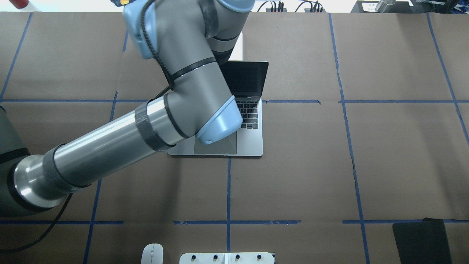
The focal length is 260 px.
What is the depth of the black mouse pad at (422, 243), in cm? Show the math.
Physical span ≈ 14.4 cm
Opposite edges: (396, 243), (449, 243)
Span in the image = 449 - 396 = 53 px
Distance = focal length * physical span / span in the image = 260 * 14.4 / 53 = 70.6 cm
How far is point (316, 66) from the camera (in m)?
0.948
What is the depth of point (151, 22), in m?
0.325
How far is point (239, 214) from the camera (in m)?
0.762
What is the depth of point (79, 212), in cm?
76.0
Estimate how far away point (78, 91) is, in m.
0.902
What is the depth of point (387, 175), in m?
0.814
